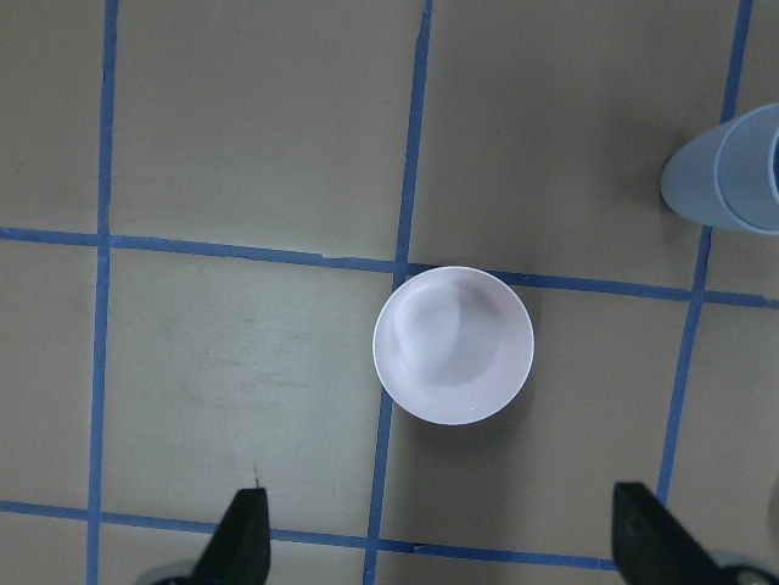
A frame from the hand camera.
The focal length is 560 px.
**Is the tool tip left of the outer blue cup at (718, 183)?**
yes

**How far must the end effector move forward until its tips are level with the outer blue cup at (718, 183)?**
19.4 cm more.

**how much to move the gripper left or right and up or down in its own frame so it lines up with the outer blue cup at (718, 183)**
Move 18.7 cm right and 10.5 cm up.

